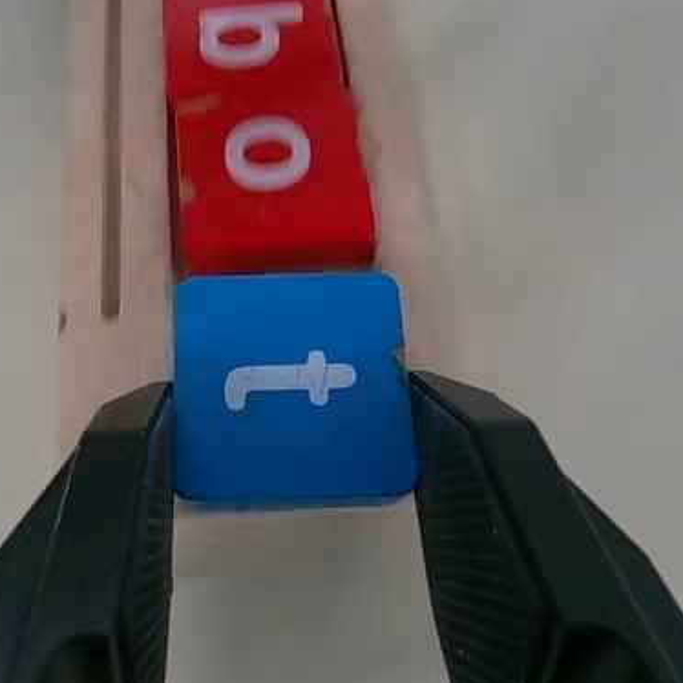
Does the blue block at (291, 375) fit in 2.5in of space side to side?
Yep
